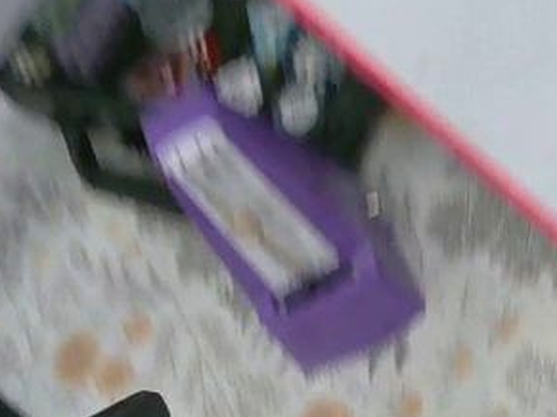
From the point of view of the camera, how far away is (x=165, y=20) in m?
0.669

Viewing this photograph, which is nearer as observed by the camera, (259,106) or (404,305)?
(404,305)

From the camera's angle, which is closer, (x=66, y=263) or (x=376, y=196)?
(x=376, y=196)

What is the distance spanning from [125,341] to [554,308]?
313 mm

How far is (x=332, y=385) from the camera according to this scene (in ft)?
1.739

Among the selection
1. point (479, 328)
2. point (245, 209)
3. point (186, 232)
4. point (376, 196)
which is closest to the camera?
point (245, 209)

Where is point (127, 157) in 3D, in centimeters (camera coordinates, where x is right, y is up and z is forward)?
(-11.4, 3.7, 67.7)

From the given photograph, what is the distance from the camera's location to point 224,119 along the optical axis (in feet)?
1.356

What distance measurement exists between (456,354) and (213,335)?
179 mm

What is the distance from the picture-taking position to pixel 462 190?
0.552m

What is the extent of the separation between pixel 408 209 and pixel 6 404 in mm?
338

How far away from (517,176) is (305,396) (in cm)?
20.0

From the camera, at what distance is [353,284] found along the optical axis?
48.4cm

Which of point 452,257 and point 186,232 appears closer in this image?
point 452,257

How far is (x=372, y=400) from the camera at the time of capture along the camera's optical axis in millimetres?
512

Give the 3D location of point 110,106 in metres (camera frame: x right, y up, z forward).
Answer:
(-0.121, 0.073, 0.651)

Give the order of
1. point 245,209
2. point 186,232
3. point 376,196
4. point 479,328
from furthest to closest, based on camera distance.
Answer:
point 186,232 → point 376,196 → point 479,328 → point 245,209

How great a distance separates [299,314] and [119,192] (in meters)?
0.232

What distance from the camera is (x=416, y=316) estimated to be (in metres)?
0.520

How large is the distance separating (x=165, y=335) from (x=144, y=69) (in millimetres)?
202

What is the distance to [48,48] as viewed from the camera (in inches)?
27.89

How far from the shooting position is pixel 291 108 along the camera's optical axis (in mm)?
579

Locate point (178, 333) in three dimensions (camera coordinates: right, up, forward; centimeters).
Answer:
(-6.9, -9.1, 60.5)
